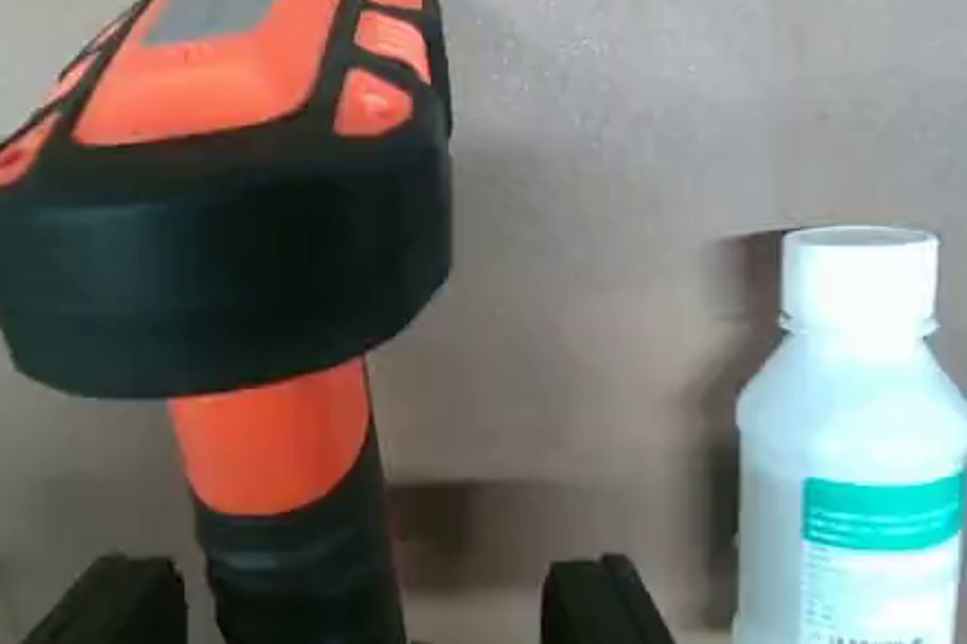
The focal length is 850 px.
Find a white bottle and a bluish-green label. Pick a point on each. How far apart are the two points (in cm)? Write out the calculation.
White bottle: pixel (856, 423), depth ≈ 16.5 cm
Bluish-green label: pixel (845, 515), depth ≈ 16.7 cm
Gap across the image ≈ 1.9 cm
Depth gap = 16.7 - 16.5 = 0.2 cm
Straight-line distance = sqrt(gap across the image^2 + depth gap^2) = sqrt(1.9^2 + 0.2^2) = 1.9 cm
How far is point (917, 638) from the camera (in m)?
0.169
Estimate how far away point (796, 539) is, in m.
0.173
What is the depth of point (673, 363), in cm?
20.3
